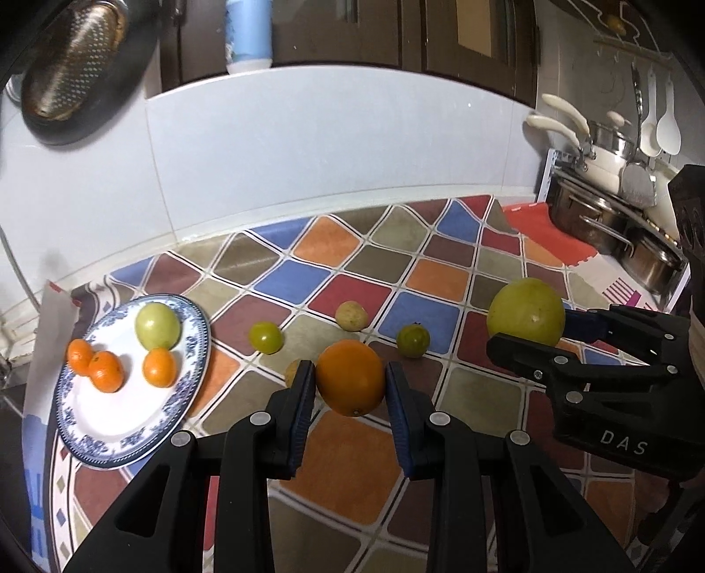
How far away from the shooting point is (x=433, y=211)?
384 millimetres

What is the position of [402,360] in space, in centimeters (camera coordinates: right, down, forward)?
(4.4, 5.1, 21.9)

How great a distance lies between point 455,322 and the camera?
251 mm

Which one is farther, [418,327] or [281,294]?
[281,294]

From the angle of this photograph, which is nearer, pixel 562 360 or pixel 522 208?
pixel 562 360

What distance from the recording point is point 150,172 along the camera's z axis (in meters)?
0.237

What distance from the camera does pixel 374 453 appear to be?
0.522 ft

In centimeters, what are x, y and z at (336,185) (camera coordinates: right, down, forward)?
(-1.7, -15.7, 35.0)

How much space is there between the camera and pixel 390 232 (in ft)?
1.209

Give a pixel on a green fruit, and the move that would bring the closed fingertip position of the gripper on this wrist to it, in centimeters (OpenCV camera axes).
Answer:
[157, 326], offset (-17.7, -1.0, 7.2)

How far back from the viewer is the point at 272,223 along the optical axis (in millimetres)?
328

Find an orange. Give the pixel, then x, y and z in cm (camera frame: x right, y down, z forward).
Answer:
(350, 378), at (0.1, 3.1, 10.2)

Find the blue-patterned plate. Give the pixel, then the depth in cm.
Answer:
(189, 388), 17.8 cm

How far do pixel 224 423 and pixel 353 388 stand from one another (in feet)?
0.433

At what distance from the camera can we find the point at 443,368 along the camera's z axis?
21.1 centimetres

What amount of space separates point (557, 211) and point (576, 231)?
0.067m

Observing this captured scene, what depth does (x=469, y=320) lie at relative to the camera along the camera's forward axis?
0.252 meters

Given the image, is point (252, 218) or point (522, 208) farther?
point (522, 208)

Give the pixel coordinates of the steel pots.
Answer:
[617, 229]

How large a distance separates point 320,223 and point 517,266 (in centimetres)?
28.1

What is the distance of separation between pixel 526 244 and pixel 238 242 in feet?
1.423
